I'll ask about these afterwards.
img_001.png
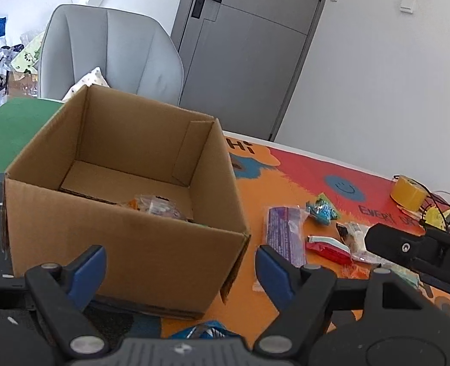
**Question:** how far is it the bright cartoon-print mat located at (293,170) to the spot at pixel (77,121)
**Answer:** around 39.5cm

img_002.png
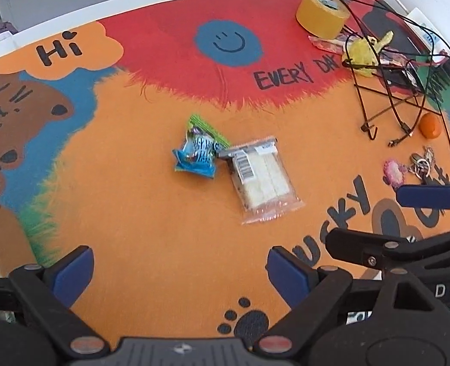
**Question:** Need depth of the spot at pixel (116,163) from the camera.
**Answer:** around 29.8cm

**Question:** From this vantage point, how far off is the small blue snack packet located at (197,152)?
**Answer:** around 29.6cm

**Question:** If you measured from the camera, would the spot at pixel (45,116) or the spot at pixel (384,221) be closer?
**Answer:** the spot at pixel (45,116)

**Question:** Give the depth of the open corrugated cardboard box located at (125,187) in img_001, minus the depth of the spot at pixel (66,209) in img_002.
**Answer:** 8.2cm

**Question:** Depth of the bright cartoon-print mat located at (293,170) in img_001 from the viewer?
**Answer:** around 58.5cm

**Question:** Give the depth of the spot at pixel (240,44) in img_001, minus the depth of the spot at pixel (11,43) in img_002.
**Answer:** 157.7cm

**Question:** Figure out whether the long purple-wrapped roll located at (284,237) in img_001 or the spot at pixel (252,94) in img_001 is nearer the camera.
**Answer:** the long purple-wrapped roll located at (284,237) in img_001

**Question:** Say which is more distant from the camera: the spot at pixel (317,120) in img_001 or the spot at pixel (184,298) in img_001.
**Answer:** the spot at pixel (317,120) in img_001

